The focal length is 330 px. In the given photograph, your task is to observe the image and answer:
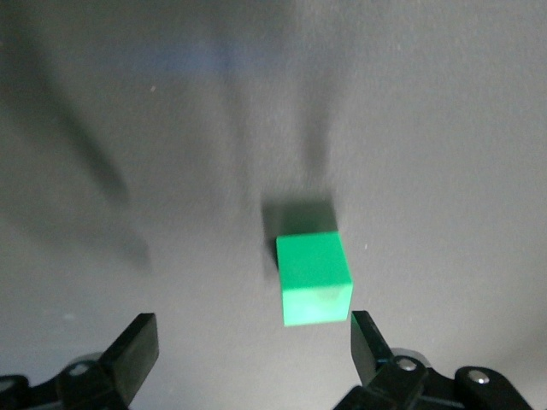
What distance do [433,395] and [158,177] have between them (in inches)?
5.26

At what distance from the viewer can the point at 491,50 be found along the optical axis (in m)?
0.123

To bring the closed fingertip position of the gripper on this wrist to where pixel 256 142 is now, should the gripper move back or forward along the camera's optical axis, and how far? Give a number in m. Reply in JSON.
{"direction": "back", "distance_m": 0.022}

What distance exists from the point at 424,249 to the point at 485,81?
10.6 cm

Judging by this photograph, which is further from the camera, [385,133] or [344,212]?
[344,212]

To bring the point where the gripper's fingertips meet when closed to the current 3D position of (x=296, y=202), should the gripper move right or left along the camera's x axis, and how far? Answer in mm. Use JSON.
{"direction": "right", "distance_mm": 20}

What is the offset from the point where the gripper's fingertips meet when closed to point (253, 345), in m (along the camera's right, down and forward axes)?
(-0.008, 0.051, 0.109)

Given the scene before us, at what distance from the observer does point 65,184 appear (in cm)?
14.9

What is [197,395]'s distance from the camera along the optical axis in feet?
1.121

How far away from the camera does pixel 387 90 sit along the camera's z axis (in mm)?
131

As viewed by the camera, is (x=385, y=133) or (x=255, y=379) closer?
(x=385, y=133)

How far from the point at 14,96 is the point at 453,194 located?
0.199m

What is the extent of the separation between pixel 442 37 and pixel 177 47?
94 mm

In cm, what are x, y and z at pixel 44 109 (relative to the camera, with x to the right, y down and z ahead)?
(-8.8, -3.8, 12.5)

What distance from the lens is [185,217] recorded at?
0.169m

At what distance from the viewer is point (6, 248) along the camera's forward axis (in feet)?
0.568

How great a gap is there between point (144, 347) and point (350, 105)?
0.431ft

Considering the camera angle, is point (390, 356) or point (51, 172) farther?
point (51, 172)

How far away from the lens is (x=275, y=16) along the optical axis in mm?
110

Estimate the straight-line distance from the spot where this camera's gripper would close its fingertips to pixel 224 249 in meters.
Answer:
0.050

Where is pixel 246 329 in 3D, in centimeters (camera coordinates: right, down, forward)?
(-2.3, 9.2, 25.3)

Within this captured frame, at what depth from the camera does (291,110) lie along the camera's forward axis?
133mm

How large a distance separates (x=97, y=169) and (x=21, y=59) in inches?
1.88

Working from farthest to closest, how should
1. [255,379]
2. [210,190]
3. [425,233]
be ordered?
[255,379] → [425,233] → [210,190]

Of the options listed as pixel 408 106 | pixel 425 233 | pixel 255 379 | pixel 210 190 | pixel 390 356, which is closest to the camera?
pixel 390 356

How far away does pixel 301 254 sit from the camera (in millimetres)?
175

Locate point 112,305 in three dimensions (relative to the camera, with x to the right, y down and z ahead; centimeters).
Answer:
(-10.8, 6.4, 21.7)
